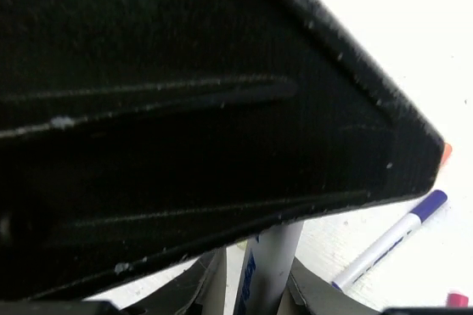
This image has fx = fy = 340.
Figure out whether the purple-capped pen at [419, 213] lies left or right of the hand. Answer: Right, as far as I can tell.
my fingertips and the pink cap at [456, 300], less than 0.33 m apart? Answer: yes
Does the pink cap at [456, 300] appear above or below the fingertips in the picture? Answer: In the picture, the pink cap at [456, 300] is below the fingertips.
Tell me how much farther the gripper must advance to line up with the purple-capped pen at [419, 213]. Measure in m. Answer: Roughly 0.082 m.
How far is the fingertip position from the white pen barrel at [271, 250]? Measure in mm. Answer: The fingertips are 58 mm from the white pen barrel at [271, 250].
